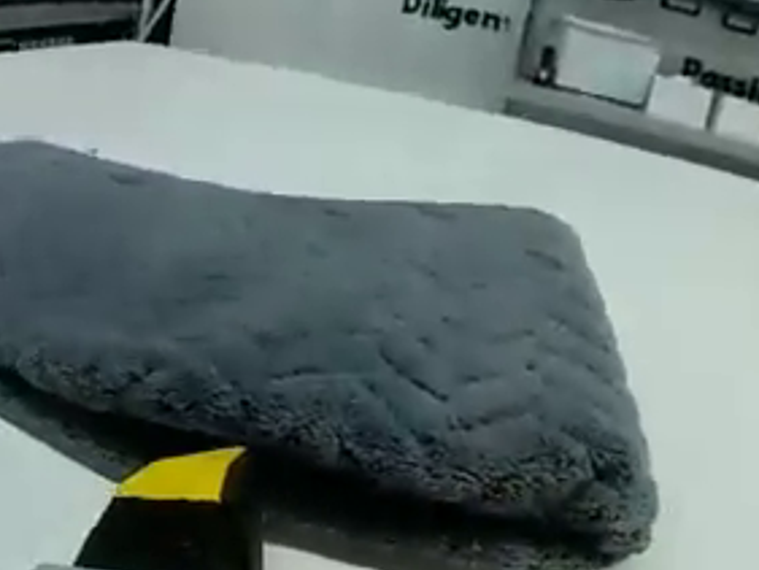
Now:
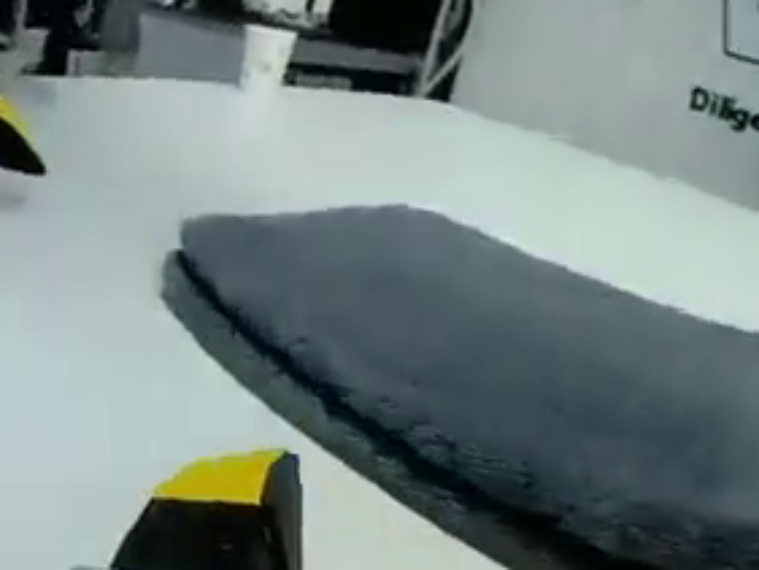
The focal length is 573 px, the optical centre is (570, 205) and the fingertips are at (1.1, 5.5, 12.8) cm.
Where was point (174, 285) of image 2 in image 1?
out of view
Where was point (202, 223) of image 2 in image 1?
out of view
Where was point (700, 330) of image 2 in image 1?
[233, 205]
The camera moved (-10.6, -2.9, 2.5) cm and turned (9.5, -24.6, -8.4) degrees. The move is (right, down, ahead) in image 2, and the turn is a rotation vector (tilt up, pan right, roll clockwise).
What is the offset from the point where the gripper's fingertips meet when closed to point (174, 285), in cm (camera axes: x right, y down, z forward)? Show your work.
Match in image 1: out of view, so can't triangulate
Depth by eye ~ 18.1 cm
Right of the camera ~ -15.3 cm
Down from the camera ~ 3.1 cm
From the fingertips = (right, down, depth) - fingertips = (-15.3, 3.1, 18.1) - (1.1, 5.5, 12.8) = (-16.4, -2.4, 5.3) cm
Is that point where the fingertips would close? no
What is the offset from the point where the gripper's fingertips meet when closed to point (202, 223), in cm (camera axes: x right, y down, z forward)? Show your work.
Match in image 1: out of view, so can't triangulate
Depth by eye ~ 19.7 cm
Right of the camera ~ -14.9 cm
Down from the camera ~ 0.7 cm
From the fingertips = (right, down, depth) - fingertips = (-14.9, 0.7, 19.7) - (1.1, 5.5, 12.8) = (-16.0, -4.8, 6.9) cm
Is that point where the fingertips would close? no
